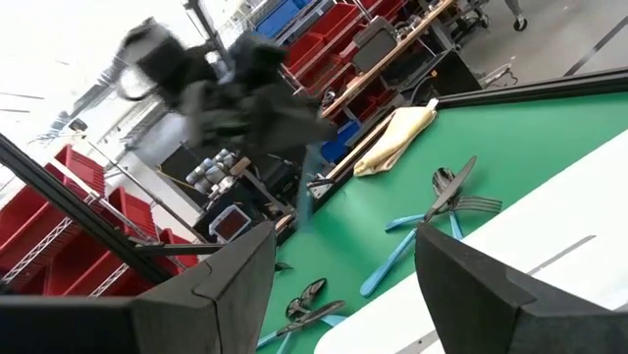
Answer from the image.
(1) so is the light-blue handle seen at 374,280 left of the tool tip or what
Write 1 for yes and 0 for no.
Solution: 0
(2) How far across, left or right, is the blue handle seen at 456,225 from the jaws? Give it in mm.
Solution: 149mm to the right
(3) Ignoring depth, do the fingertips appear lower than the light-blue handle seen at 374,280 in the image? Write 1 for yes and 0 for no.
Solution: 0
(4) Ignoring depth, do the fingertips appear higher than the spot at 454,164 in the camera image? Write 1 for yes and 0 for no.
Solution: 0
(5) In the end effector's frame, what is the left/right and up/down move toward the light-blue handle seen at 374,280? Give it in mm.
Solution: 62mm to the right, then 200mm down
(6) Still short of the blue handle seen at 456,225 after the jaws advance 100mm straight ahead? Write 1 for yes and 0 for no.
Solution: 1
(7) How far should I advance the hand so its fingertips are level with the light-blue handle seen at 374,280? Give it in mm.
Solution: roughly 227mm
